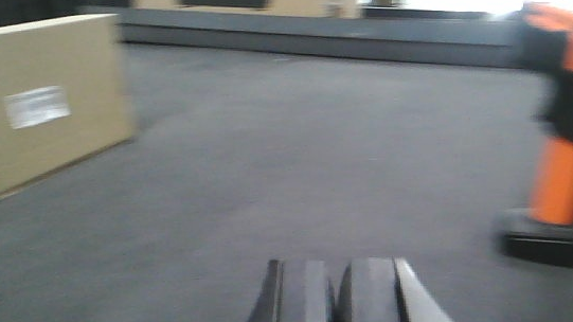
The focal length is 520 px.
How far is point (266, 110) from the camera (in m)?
0.778
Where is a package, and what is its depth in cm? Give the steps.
Pixel: (55, 103)
Endpoints: (43, 21), (65, 164)
Apparent span = √((65 − 43)² + (164 − 21)²) = 145 px
Physical span ≈ 14.7 cm
Depth = focal length × physical span / apparent span = 520 × 14.7 / 145 = 52.7 cm
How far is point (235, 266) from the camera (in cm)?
39.3
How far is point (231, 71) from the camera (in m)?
0.994
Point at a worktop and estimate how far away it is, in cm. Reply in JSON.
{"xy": [315, 159], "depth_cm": 59.8}
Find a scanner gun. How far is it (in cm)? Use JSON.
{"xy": [572, 128], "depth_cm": 36.4}
